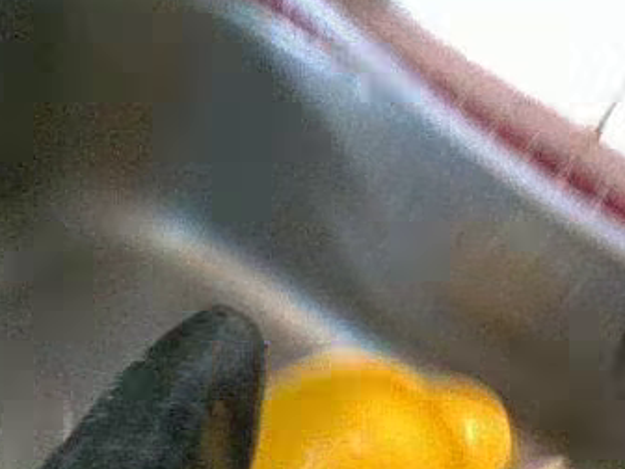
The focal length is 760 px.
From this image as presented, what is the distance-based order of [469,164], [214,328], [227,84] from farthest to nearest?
[227,84] > [469,164] > [214,328]

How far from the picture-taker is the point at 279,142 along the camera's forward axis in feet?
1.214

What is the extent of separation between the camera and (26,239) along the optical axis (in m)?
0.381

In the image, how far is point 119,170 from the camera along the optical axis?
1.296 ft

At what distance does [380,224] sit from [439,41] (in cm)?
11.9

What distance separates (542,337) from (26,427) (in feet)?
0.759

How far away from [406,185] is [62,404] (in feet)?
0.597

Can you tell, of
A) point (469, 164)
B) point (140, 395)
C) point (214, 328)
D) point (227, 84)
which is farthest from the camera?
point (227, 84)

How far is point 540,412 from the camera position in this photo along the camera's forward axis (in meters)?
0.353

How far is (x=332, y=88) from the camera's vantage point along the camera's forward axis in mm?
350

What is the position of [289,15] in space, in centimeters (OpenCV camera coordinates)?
(-1.0, -10.2, 36.3)

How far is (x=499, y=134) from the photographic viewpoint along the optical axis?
1.151 ft

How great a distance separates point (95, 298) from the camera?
38.2 centimetres

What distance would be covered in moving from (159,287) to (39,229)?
2.50 inches

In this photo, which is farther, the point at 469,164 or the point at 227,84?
the point at 227,84

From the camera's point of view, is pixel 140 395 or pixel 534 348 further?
pixel 534 348

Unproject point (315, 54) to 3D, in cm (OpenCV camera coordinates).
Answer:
(0.2, -8.2, 35.1)

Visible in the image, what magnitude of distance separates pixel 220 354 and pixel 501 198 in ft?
0.857

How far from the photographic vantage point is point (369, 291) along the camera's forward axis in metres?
0.375

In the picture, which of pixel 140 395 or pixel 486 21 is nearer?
pixel 140 395

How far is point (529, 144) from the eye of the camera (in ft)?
1.177

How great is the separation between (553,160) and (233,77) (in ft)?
0.520

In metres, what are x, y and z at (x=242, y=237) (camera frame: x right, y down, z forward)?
(-0.036, 0.002, 0.399)
